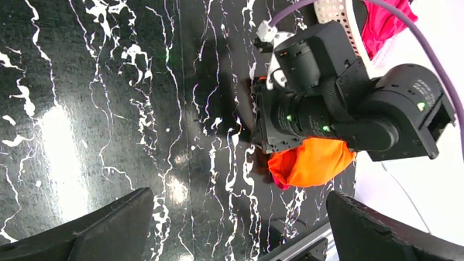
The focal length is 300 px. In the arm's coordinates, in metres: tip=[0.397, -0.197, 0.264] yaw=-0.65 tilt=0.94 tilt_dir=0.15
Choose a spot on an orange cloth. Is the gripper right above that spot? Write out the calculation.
Orange cloth: at (311, 164)
Spot straight below the gripper: (80, 132)
Error right in the image ≈ 0.312 m
Error up in the image ≈ -0.075 m
Image right, in the arm's axes = (cos(yaw), sin(yaw)) = (cos(-0.65), sin(-0.65)) = (0.796, -0.605)
Image up, in the arm's axes = (-sin(yaw), cos(yaw)) = (0.605, 0.796)
Move = error right × image right + error up × image up = 0.312 × (0.796, -0.605) + (-0.075) × (0.605, 0.796) = (0.203, -0.248) m
Goal = tip + move = (0.397, -0.197) + (0.203, -0.248) = (0.600, -0.445) m
Distance to move = √(0.203² + (-0.248)²) = 0.320 m
Lined up (within 0.02 m)? 0.320 ≥ 0.02, so no
